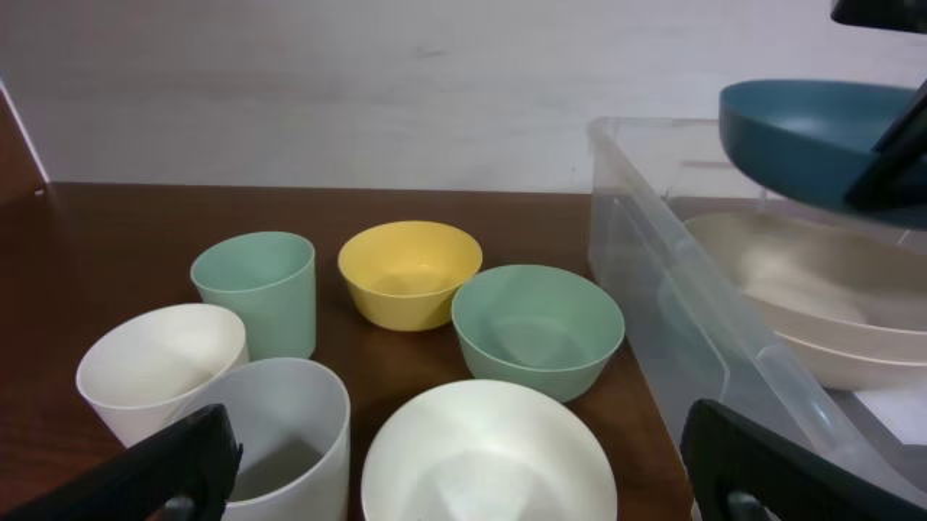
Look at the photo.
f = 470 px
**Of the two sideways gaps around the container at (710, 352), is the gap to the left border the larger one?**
Yes.

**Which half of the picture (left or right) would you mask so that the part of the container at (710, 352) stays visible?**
Left.

